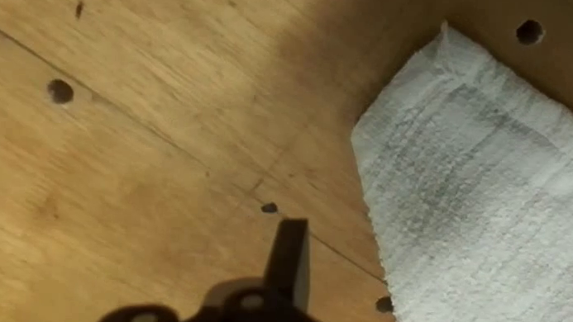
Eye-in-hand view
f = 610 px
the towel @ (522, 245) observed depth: 9.6 inches
